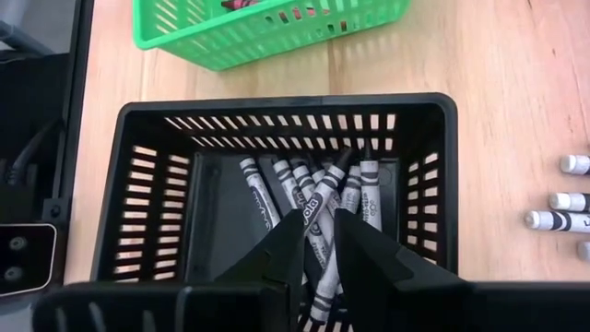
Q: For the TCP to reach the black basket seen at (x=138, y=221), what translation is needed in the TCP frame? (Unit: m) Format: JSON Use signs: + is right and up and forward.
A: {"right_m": -0.092, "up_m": -0.026, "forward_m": 0.040}
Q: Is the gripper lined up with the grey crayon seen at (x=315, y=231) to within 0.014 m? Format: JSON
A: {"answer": false}
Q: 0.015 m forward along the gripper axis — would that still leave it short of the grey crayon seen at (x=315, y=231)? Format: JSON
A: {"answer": true}
